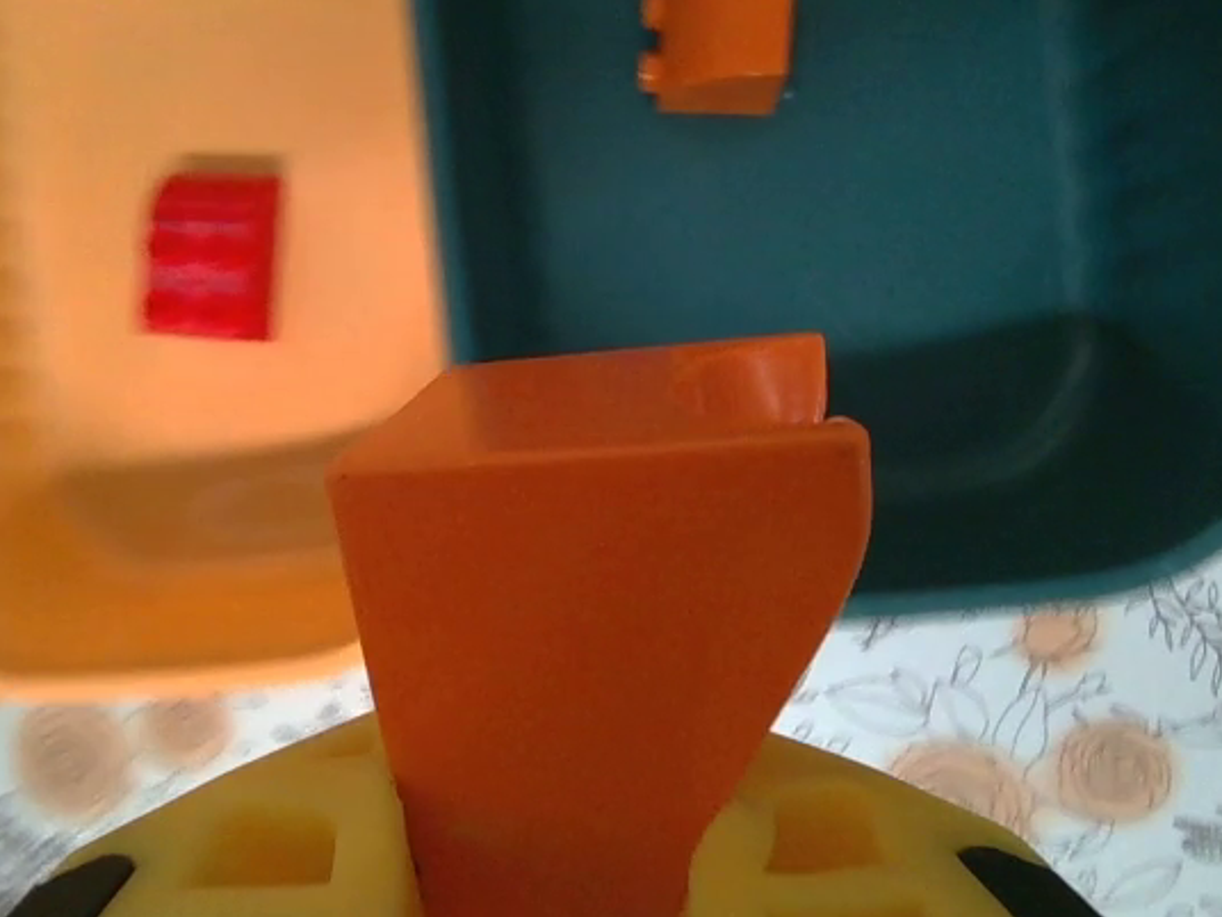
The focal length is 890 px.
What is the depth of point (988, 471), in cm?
22.4
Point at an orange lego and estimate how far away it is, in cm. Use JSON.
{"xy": [719, 10], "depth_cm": 20.3}
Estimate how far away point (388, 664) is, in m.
0.064
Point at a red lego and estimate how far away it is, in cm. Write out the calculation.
Pixel: (213, 222)
Endpoints: (205, 337), (216, 173)
Size in the image = sqrt((216 - 205)**2 + (337 - 173)**2) = 164 px
Physical size ~ 4.5 cm
Depth = focal length * physical size / size in the image = 890 * 4.5 / 164 = 24.4 cm
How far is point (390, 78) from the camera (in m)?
0.246
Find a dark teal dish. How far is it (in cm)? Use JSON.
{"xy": [997, 188], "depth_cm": 22.1}
